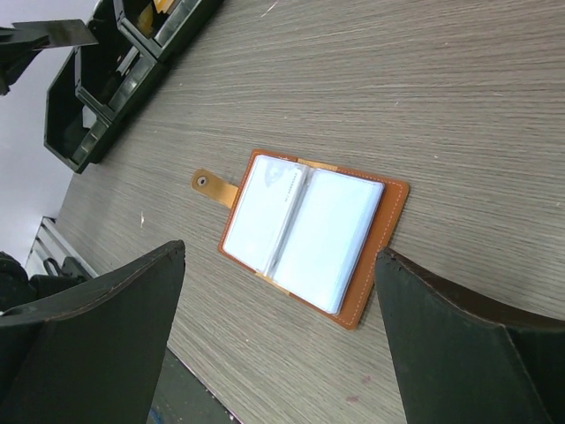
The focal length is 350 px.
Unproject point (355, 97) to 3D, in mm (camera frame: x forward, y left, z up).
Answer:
(270, -56, 89)

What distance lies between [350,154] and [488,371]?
208mm

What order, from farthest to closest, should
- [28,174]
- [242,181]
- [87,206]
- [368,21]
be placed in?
[28,174]
[87,206]
[242,181]
[368,21]

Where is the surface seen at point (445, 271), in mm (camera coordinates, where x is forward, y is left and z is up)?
(200, -94, -35)

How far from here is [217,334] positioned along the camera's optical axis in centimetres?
30.6

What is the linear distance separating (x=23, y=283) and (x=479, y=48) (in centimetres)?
51.1

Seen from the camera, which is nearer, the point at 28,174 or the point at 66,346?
the point at 66,346

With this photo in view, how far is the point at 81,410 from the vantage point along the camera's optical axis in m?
0.078

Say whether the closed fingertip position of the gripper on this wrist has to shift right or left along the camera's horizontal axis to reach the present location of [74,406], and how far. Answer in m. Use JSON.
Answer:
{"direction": "left", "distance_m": 0.043}

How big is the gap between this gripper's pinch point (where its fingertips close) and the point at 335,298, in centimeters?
9.7

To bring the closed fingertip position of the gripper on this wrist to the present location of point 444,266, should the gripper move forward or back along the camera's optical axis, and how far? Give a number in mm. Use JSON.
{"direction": "forward", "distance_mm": 51}

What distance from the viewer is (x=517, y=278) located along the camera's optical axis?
17.7 cm

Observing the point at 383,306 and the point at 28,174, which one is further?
the point at 28,174

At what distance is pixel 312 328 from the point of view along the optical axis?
24.7 cm

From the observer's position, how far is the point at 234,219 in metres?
0.316

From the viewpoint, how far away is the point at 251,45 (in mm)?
378

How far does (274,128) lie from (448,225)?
0.179m

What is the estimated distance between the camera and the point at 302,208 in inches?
10.42

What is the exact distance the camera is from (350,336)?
227 mm

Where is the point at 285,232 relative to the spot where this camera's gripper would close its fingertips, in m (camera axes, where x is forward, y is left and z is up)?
(0.121, -0.004, 0.002)

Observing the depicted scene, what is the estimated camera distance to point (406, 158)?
0.757ft

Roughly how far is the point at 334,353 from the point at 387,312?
11.8 cm

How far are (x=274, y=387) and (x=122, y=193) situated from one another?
36.3 cm

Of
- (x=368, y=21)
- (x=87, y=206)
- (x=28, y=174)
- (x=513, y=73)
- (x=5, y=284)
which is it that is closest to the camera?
(x=513, y=73)

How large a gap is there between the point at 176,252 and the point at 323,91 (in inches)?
8.23

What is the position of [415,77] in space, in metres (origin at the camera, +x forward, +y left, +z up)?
(0.241, -0.092, 0.094)

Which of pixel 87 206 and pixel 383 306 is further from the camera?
pixel 87 206
